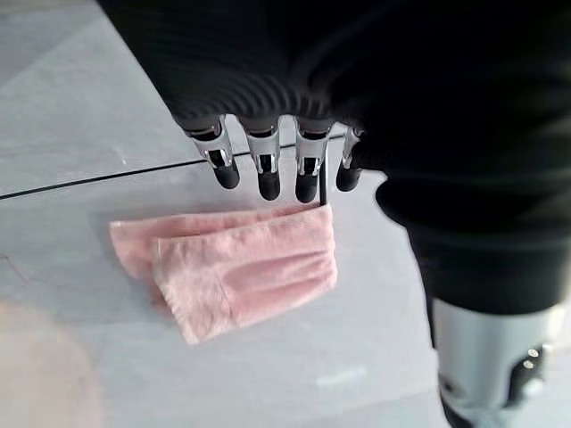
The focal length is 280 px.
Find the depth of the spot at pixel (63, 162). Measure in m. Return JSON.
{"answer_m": 0.396}
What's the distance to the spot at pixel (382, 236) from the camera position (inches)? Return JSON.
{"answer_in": 23.4}
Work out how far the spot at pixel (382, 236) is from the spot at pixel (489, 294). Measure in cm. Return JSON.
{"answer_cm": 55.5}
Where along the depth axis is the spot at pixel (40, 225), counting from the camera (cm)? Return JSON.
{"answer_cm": 43.4}
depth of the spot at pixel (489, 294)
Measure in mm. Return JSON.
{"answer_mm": 60}
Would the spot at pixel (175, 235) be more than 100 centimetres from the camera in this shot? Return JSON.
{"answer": false}
